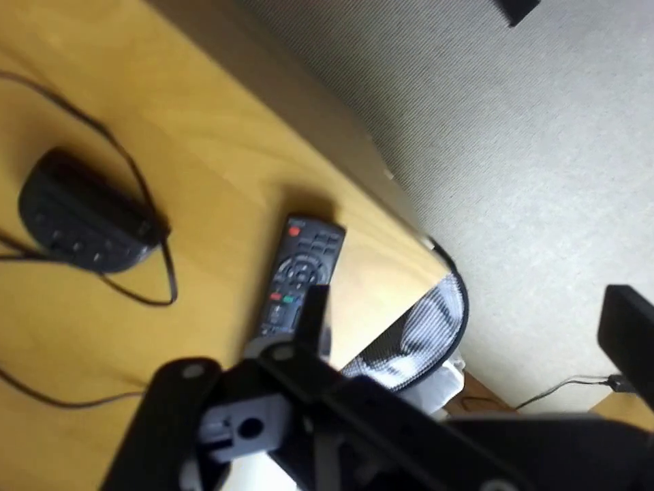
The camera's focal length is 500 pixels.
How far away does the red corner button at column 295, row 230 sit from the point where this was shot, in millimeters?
405 mm

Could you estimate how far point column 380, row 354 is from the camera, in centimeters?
93.5 cm

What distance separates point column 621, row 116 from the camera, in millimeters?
1138 mm

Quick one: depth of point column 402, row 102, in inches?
43.6 in

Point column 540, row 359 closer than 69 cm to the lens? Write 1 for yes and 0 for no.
0

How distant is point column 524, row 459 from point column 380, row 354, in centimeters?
87.2 cm

